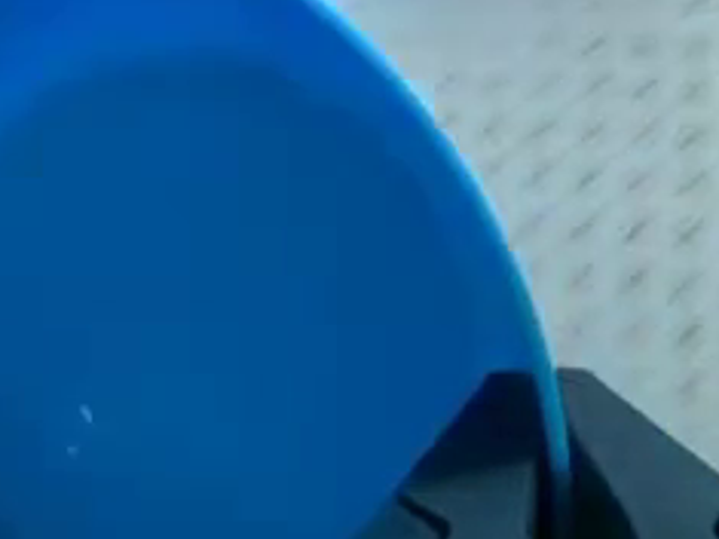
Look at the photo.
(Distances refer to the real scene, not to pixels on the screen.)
The distance from the spot at pixel <564, 182> to the spot at pixel <38, 439> is 0.115 meters.
Ranking the spot at pixel <689, 473> and the spot at pixel <133, 182> by depth, the farther comes out as the spot at pixel <133, 182>.
The spot at pixel <448, 439> has a depth from the camera of 0.086 meters.
